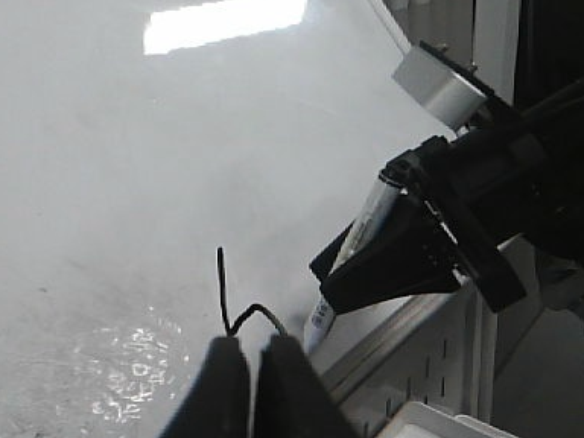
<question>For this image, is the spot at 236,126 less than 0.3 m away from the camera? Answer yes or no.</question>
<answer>No</answer>
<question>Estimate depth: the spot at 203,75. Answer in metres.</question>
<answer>0.523 m</answer>
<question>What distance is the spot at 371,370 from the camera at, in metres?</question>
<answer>0.498 m</answer>
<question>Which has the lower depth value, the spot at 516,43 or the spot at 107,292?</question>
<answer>The spot at 107,292</answer>
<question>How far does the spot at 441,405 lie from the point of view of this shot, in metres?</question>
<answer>0.777 m</answer>
